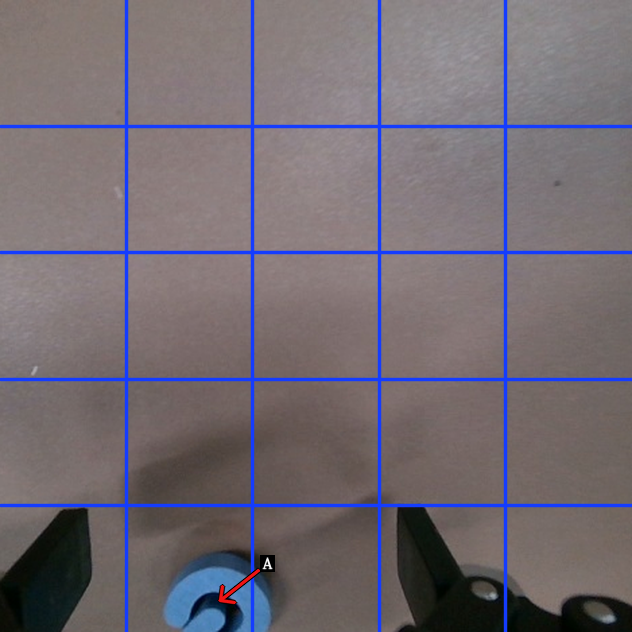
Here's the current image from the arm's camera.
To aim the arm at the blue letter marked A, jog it 7 millimetres left and 24 millimetres down.
